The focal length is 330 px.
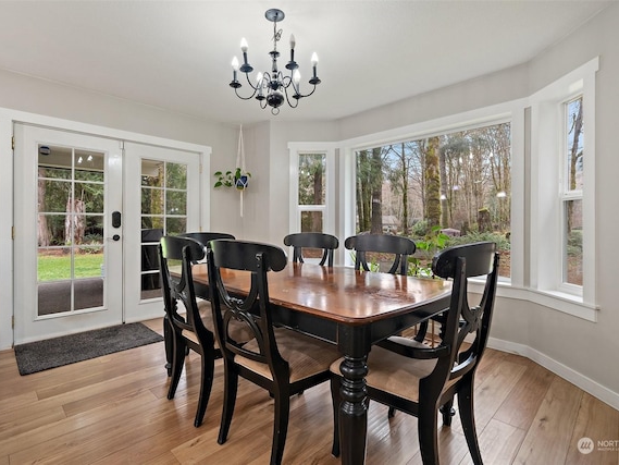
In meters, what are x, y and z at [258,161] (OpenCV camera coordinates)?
(-0.68, -0.94, 4.37)

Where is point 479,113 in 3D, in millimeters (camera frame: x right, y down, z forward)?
(1541, -1077, 2984)

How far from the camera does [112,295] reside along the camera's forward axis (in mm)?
3511

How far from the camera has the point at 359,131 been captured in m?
3.97

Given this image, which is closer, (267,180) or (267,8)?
(267,8)

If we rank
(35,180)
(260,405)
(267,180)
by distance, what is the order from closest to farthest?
(260,405), (35,180), (267,180)

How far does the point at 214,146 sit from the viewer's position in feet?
14.2

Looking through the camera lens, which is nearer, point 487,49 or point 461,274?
point 461,274

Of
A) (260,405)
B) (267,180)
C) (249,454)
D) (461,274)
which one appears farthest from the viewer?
(267,180)

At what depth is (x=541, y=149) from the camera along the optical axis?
8.51 ft

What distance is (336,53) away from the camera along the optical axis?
2.59m

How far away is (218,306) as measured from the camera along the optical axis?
1627 mm

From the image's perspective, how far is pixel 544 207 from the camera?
2.58 meters

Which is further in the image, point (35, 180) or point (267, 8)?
point (35, 180)

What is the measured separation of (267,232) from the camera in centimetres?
427

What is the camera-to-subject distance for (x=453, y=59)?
2.67m

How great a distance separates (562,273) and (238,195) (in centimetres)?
368

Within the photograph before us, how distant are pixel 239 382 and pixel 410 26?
2728mm

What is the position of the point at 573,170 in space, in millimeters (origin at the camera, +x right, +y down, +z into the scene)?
(1989, -466, 2472)

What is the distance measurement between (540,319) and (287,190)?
2932 millimetres

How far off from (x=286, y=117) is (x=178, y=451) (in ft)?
11.6

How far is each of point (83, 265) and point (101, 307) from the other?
481mm

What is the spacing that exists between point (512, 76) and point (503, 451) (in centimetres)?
279
